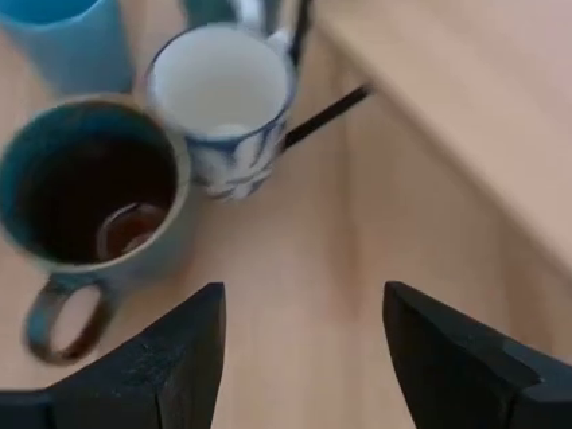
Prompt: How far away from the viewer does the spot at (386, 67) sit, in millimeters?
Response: 220 millimeters

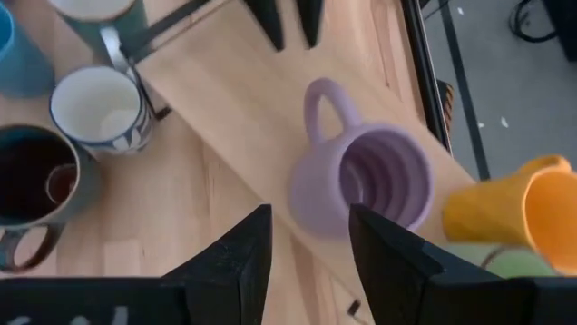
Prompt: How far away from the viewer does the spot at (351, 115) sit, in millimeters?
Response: 218 millimeters

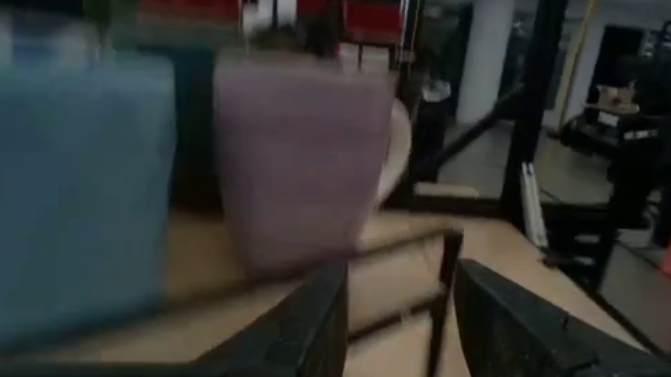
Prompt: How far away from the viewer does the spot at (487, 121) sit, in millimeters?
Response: 743 millimeters

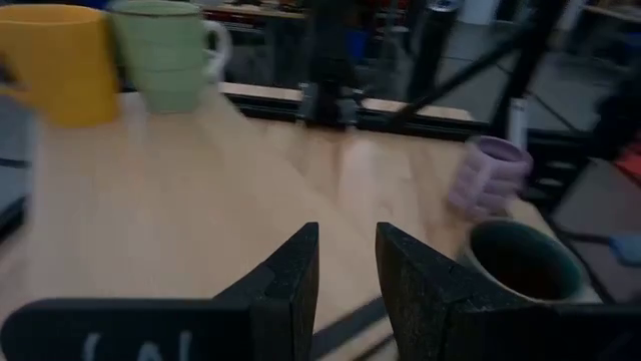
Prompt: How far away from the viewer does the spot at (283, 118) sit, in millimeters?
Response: 694 millimeters

